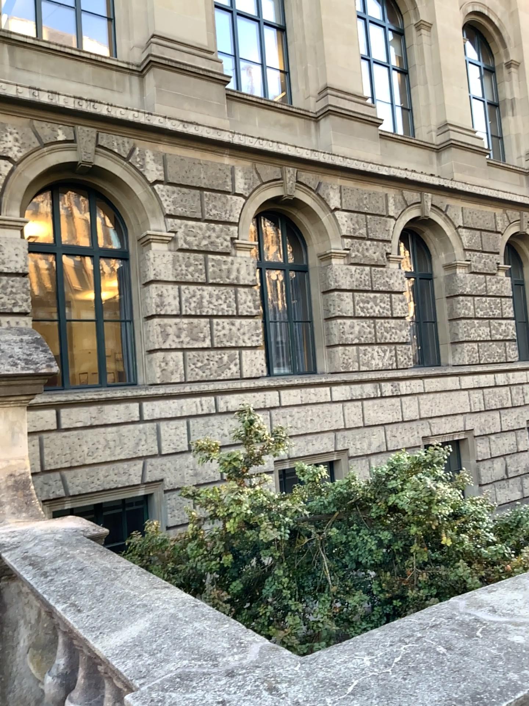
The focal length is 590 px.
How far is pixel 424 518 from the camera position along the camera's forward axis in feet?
8.96

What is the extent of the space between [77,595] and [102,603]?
0.48 feet

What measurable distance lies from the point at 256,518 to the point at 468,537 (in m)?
1.05

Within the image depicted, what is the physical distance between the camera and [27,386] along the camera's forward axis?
344 centimetres

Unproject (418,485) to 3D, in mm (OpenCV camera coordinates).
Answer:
(726, 653, 2742)

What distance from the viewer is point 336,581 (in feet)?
9.66

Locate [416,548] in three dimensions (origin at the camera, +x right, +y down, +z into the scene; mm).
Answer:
(729, 970, 2803)

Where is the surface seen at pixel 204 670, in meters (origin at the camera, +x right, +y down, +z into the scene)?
(-0.13, 0.71, 1.29)

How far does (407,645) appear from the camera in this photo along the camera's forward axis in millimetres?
1341

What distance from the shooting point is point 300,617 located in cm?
269

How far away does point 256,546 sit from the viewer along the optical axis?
2982 millimetres

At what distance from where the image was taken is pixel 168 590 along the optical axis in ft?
5.81

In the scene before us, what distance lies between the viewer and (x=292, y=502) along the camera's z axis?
2949 mm

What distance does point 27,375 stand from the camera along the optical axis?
3445 millimetres

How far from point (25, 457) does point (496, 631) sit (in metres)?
2.83
